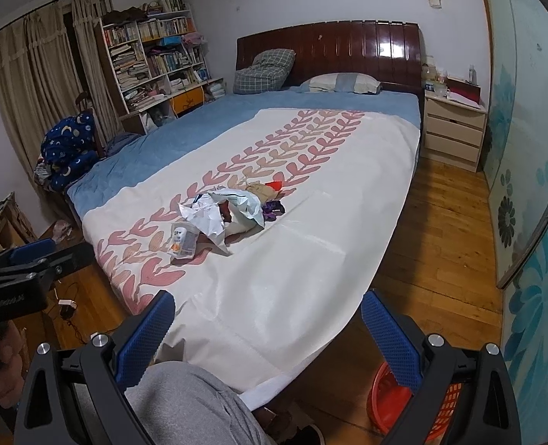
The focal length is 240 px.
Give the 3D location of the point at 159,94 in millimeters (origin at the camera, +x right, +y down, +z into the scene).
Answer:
(-1265, -1421, 2120)

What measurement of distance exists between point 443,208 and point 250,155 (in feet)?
3.70

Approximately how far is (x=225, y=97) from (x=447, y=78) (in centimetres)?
198.8

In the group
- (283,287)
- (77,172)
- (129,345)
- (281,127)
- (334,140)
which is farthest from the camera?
(77,172)

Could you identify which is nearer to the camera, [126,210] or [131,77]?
[126,210]

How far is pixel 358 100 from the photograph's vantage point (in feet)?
4.06

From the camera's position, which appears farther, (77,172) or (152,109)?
(152,109)

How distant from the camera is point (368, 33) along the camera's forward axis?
4.616ft

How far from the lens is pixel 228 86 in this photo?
102.66 inches

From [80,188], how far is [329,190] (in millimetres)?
1303

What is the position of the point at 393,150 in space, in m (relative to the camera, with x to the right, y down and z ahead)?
(0.388, -0.234, 0.671)

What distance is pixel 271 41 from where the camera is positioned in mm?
1890

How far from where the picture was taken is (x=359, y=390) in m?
0.57

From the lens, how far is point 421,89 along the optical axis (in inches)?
53.43

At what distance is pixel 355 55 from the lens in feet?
5.14

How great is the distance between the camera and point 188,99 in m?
2.23

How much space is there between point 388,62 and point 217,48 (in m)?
2.06
